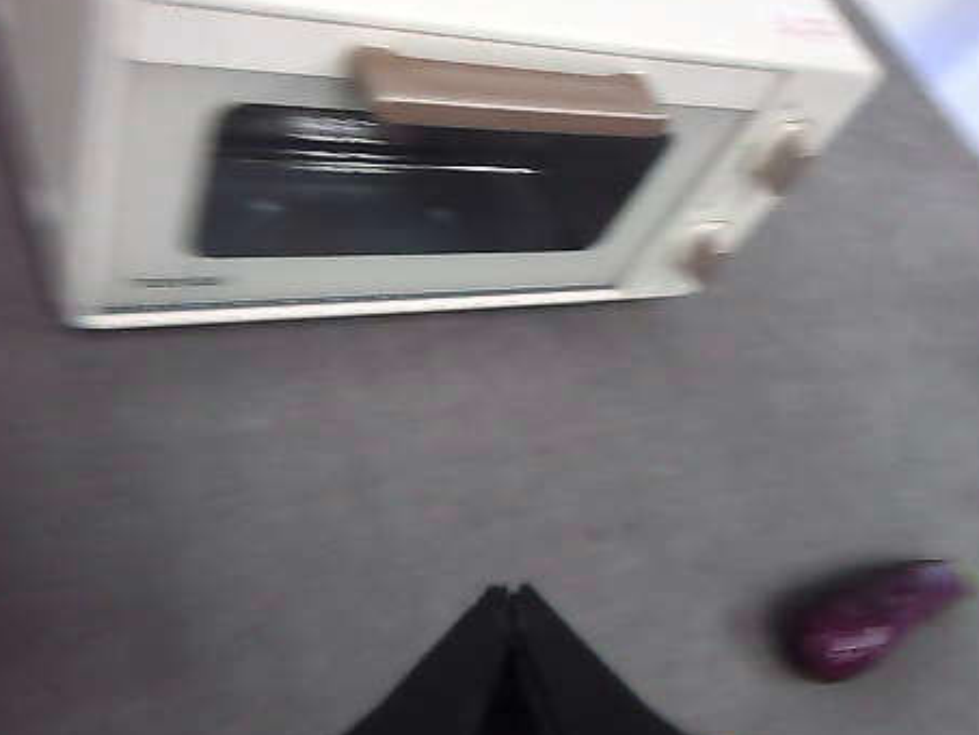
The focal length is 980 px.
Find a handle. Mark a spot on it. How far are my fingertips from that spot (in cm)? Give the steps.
Where the fingertips would meet: pixel (516, 656), depth ~ 12.3 cm
Handle: pixel (433, 94), depth ~ 35.2 cm
Ahead = object depth - fingertip depth = 35.2 - 12.3 = 22.9 cm
Right of the fingertips ~ -2.8 cm
Down from the fingertips ~ -14.7 cm
Distance = sqrt(ahead**2 + right**2 + down**2) = sqrt(22.9**2 + (-2.8)**2 + (-14.7)**2) = 27.4 cm
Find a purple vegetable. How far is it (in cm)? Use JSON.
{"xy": [850, 623], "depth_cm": 50.6}
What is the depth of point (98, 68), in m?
0.324
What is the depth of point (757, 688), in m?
0.507
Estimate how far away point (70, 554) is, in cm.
40.4
